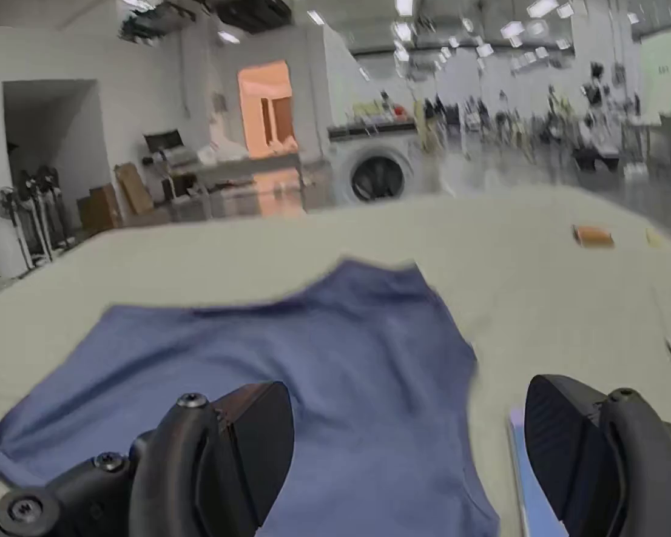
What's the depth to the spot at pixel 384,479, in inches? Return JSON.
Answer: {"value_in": 10.4}
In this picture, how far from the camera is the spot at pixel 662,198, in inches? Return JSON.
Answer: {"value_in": 92.8}
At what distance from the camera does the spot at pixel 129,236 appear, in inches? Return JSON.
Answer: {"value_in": 51.1}
